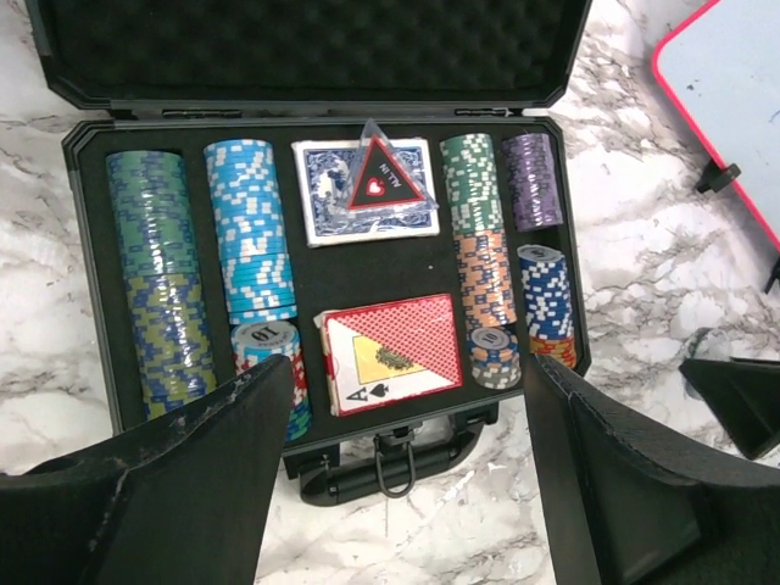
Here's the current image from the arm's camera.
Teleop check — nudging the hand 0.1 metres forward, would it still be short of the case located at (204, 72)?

yes

